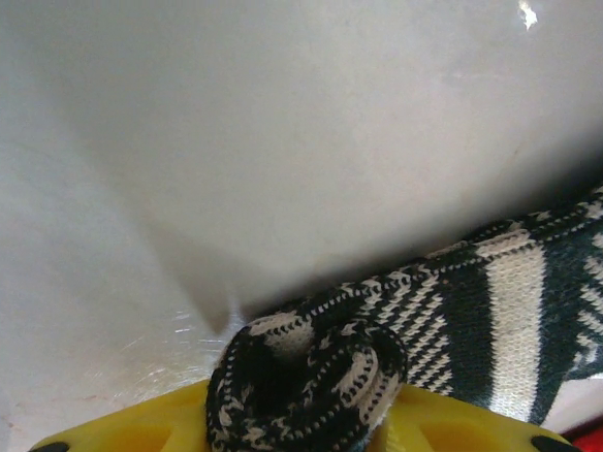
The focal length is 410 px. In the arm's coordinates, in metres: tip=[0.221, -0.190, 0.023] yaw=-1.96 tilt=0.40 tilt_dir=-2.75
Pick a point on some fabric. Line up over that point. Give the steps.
Fabric: pixel (504, 315)
Spot straight below the gripper: (286, 365)
Offset right in the image: about 0.044 m
Offset up in the image: about 0.020 m
Image right, in the arm's axes = (cos(yaw), sin(yaw)) = (cos(-1.96), sin(-1.96)) = (-0.379, -0.925)
Image up, in the arm's axes = (-sin(yaw), cos(yaw)) = (0.925, -0.379)
Move = offset right * image right + offset up * image up = 0.044 * (-0.379, -0.925) + 0.020 * (0.925, -0.379) = (0.002, -0.048) m
New position = tip + move = (0.221, -0.190) + (0.002, -0.048) = (0.223, -0.238) m
Length of the move = sqrt(0.002^2 + (-0.048)^2) = 0.048 m
Lined up to begin with (within 0.02 m)? 0.048 >= 0.02, so no
